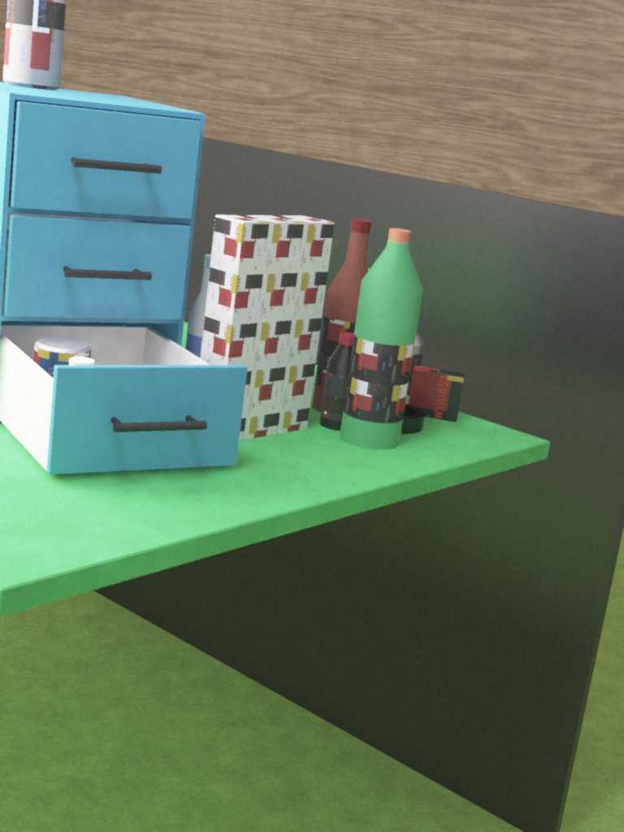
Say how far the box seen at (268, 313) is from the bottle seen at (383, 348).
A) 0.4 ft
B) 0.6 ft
B

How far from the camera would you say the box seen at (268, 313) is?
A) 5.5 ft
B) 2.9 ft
A

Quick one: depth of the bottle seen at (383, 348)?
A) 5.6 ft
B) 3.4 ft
A

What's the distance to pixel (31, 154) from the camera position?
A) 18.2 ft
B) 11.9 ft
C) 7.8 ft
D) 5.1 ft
D

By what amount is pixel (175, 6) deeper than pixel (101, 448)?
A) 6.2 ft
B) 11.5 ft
B

